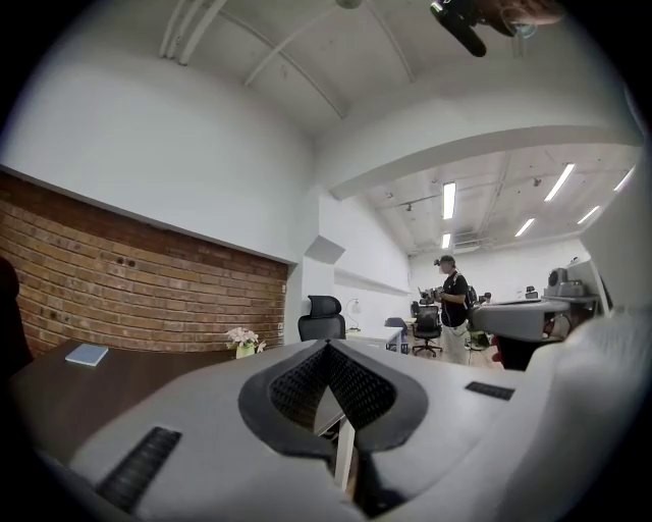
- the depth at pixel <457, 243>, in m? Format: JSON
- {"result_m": 4.186}
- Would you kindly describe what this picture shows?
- A wide-angle view of an office with grey and dark brown desks, a brick-patterned wall, black office chairs, a small bunch of flowers and a person standing in the background under bright ceiling lights.
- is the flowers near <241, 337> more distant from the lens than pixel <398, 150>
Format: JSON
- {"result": false}
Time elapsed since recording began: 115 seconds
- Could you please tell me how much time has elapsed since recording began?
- 115 seconds have elapsed since recording began.
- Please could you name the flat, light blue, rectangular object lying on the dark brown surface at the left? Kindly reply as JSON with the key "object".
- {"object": "book or notebook"}
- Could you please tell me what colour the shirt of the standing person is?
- The standing person's shirt is black.
